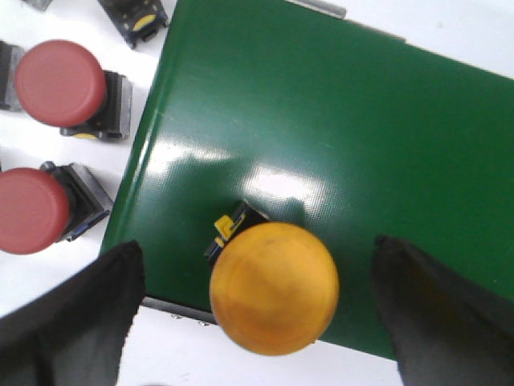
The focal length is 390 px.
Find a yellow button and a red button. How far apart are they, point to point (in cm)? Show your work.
Yellow button: at (274, 291), depth ≈ 12.7 cm
Red button: at (59, 80), depth ≈ 17.5 cm
Difference in the image plane ≈ 12.2 cm
Depth difference = 17.5 − 12.7 = 4.8 cm
Straight-line distance = √(difference in the image plane² + depth difference²) = √(12.2² + 4.8²) = 13.1 cm
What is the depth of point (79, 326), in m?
0.079
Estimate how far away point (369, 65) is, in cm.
19.2
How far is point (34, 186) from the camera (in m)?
0.174
